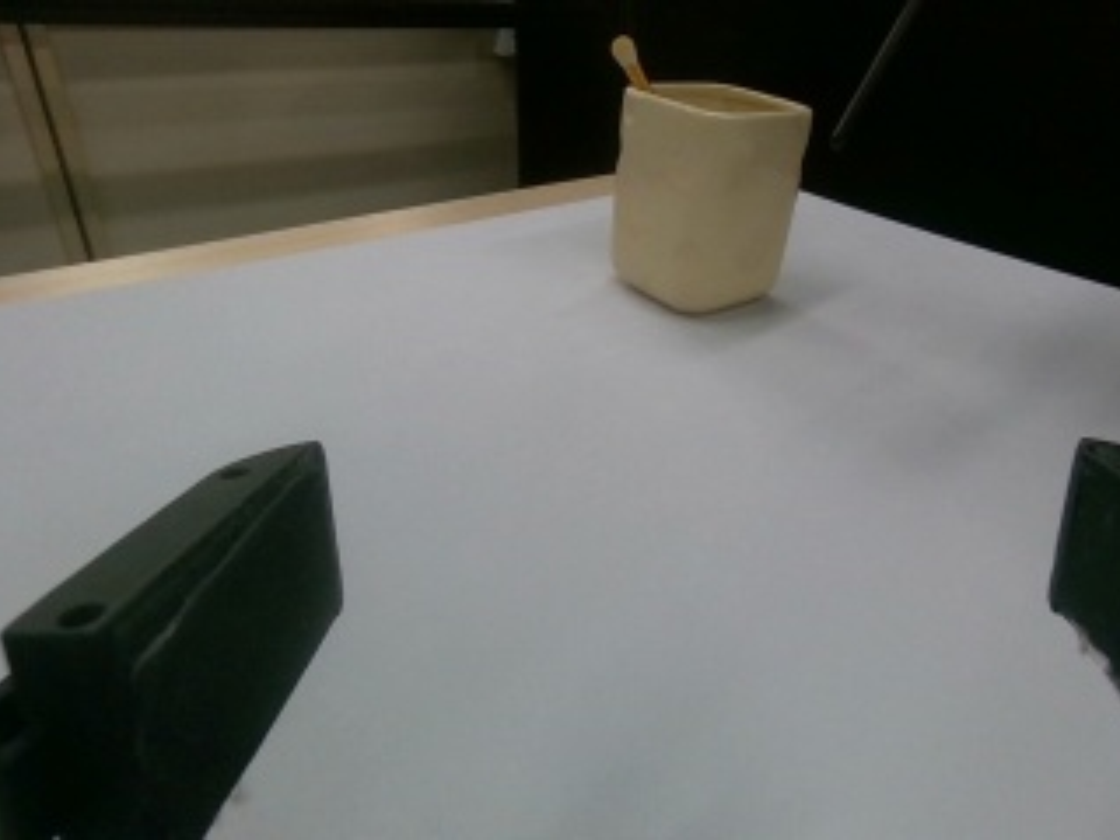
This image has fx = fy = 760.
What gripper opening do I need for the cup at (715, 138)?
Somewhere near 9.9 centimetres.

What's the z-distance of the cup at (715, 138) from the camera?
37.2 centimetres or so.

